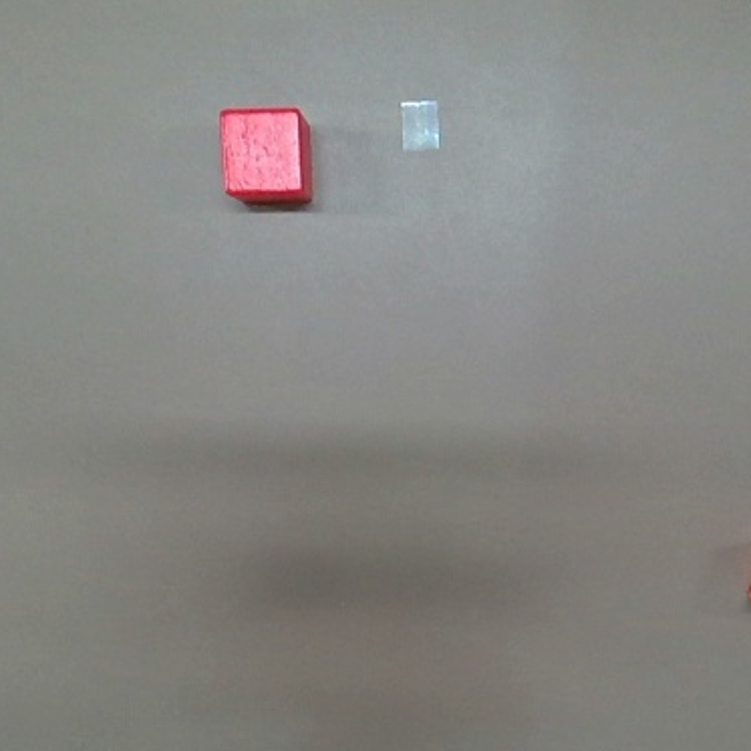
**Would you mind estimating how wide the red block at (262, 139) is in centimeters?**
5.2

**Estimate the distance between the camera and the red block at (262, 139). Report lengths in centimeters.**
47.7

